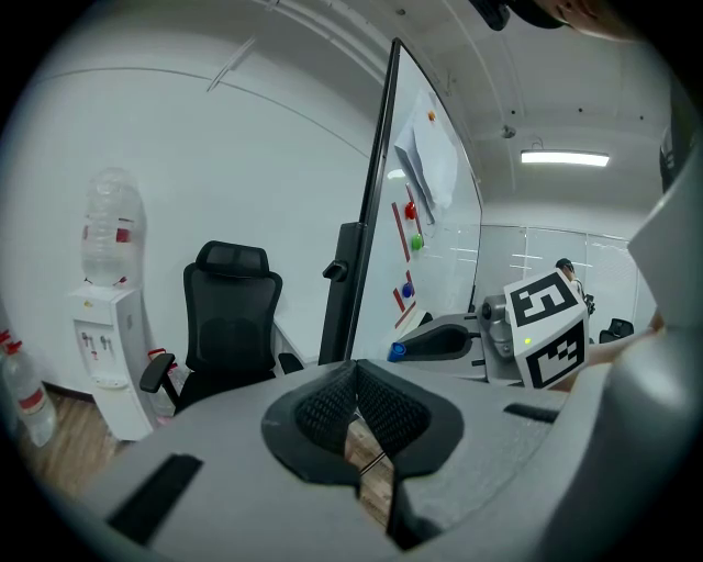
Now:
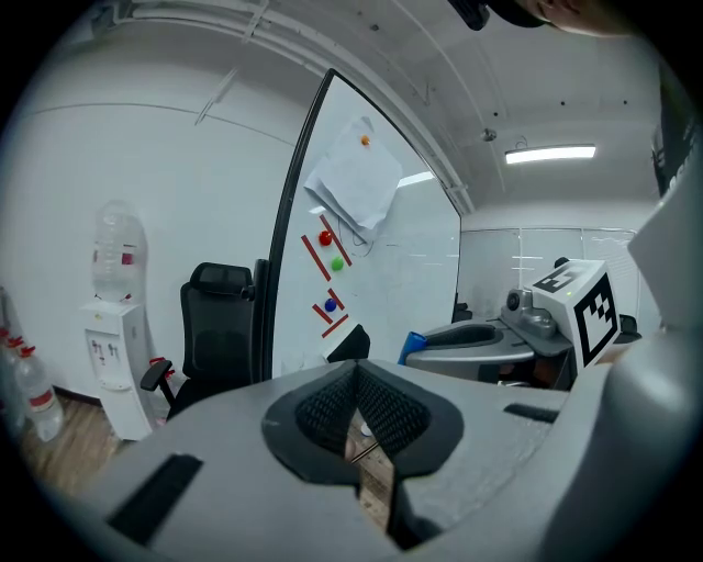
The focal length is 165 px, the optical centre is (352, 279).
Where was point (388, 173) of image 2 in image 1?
[449, 153]
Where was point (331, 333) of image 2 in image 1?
[402, 322]
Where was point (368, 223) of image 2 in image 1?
[440, 201]
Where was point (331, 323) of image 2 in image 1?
[403, 311]
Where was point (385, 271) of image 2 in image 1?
[441, 257]
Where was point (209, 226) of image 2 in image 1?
[218, 201]
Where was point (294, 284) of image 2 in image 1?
[382, 262]
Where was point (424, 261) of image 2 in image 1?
[461, 251]
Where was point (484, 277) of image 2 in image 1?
[489, 272]
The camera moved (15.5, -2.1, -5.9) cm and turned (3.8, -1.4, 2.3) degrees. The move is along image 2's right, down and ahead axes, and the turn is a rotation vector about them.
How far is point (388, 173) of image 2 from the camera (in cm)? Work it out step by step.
Match in image 1: (449, 153)
Lens distortion: too large to triangulate
Depth by eye ≈ 43.0 cm
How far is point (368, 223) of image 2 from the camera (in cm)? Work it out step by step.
Match in image 1: (440, 201)
Lens distortion: too large to triangulate
Depth by eye ≈ 37.9 cm
